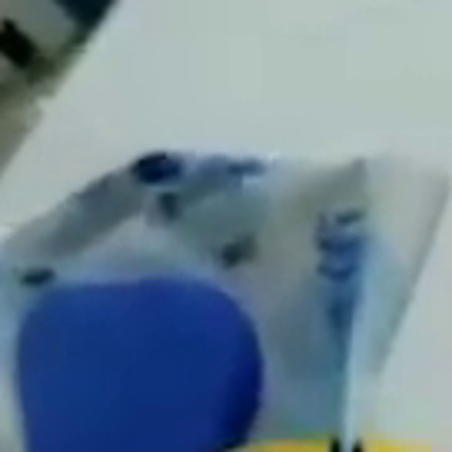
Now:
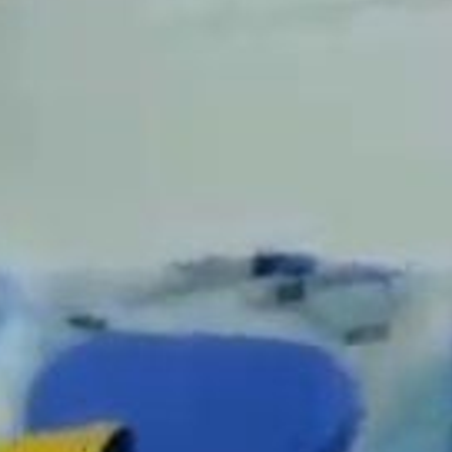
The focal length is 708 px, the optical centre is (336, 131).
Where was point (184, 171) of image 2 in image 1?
[353, 139]
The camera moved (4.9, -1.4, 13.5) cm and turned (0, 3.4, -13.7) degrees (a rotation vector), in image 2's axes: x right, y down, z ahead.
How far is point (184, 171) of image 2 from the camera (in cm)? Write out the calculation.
Match in image 1: (353, 139)
Lens distortion: small
Without the rotation = (353, 139) rotated by (0, -3.4, 13.7) degrees = (309, 138)
Shift in x = 309 - 184 = 125 px
Pixels from centre = 309 - 336 = -27 px
Depth = (focal length * move right - pixels from centre * move ahead) / shift = (708 * 4.9 - (-27) * 13.5) / 125 = (3469.2 - (-364.5)) / 125 = 3833.7 / 125 = 30.7 cm
